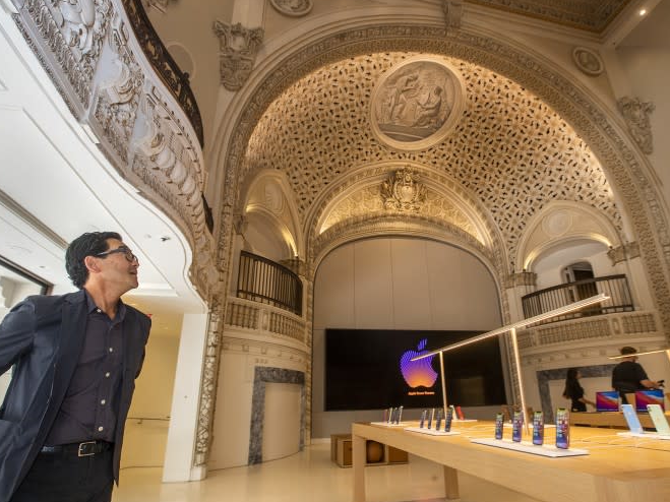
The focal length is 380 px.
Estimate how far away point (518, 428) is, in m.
1.920
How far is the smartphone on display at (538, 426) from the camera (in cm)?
175.0
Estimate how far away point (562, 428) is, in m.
1.650
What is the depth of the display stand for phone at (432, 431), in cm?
283.4
